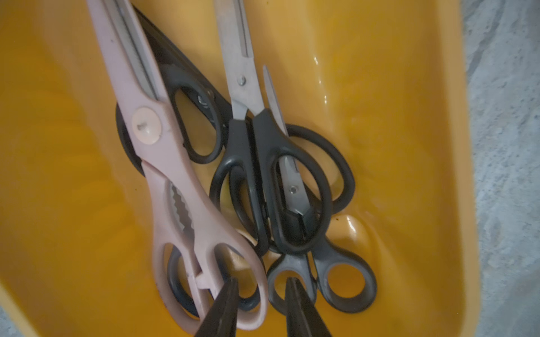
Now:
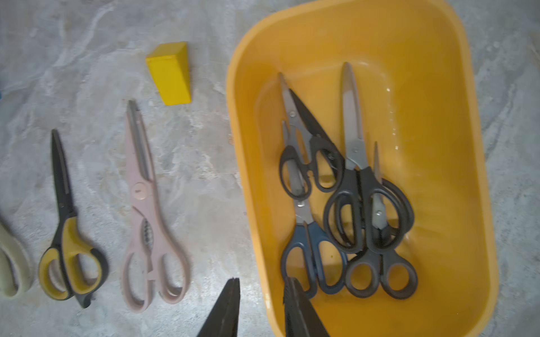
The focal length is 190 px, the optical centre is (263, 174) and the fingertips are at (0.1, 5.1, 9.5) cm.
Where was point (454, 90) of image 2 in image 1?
out of view
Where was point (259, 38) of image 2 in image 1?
out of view
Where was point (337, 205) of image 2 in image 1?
[231, 184]
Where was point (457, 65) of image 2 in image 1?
out of view
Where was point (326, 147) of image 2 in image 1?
[183, 82]
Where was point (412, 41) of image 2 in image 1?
out of view
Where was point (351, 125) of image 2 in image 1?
[230, 34]
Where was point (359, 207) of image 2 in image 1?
[257, 184]
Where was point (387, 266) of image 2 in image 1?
[323, 268]
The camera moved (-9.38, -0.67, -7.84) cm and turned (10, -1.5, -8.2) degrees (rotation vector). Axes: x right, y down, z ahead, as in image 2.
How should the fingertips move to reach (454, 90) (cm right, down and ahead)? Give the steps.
Match in image 1: out of view, so can't triangulate
Depth by eye ≈ 13.8 cm
Right of the camera ≈ 13.9 cm
Down from the camera ≈ -5.8 cm
From the fingertips = (right, down, depth) - fingertips = (13.9, -5.8, 13.8) - (0.1, 5.1, 9.5) = (13.8, -10.9, 4.3) cm
Between the fingers? no
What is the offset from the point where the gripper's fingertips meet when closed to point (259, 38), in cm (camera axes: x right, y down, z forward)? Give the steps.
Match in image 1: out of view, so can't triangulate
Depth by eye ≈ 13.9 cm
Right of the camera ≈ -0.3 cm
Down from the camera ≈ -9.3 cm
From the fingertips = (right, down, depth) - fingertips = (-0.3, -9.3, 13.9) - (0.1, 5.1, 9.5) = (-0.4, -14.4, 4.4) cm
Between the fingers? no
